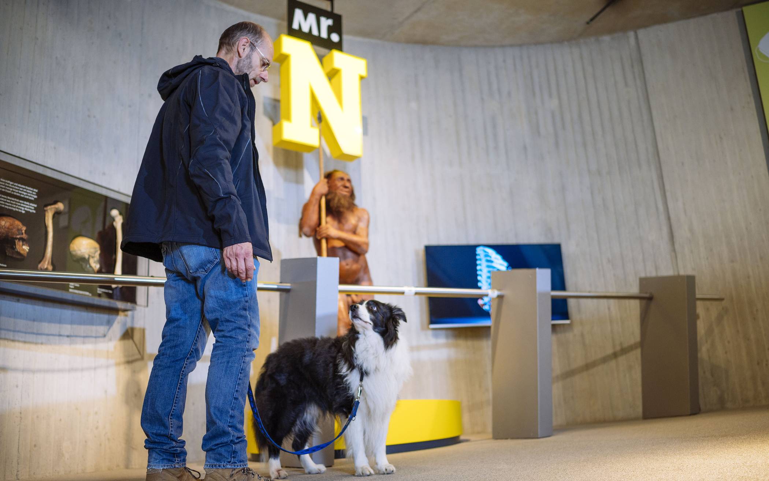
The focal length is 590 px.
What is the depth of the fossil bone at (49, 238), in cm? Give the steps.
Edges: (55, 201), (42, 270)
Actual size ≈ 39.2 cm
Size in pixels = √((55 − 42)² + (270 − 201)²) = 70 px
Depth = focal length × actual size ÷ size in pixels = 590 × 39.2 ÷ 70 = 330.4 cm
